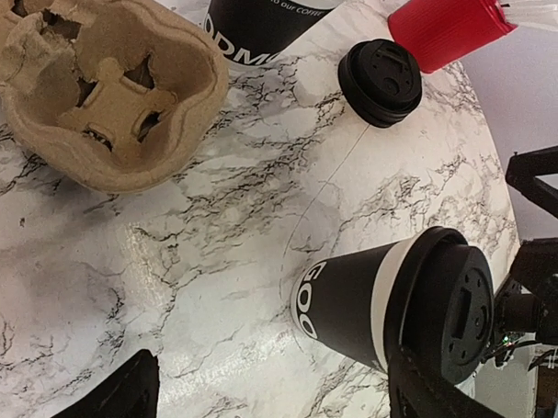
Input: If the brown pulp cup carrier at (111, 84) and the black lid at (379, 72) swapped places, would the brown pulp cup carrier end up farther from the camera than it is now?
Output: yes
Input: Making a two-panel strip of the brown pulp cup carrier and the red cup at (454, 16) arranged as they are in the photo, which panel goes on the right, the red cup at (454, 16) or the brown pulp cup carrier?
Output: the red cup
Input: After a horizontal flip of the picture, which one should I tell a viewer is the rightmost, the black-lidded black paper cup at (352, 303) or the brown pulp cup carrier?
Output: the brown pulp cup carrier
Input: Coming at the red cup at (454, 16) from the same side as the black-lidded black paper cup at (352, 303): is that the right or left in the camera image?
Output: left
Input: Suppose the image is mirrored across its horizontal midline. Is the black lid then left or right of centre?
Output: right
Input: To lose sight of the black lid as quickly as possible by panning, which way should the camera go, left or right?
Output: left
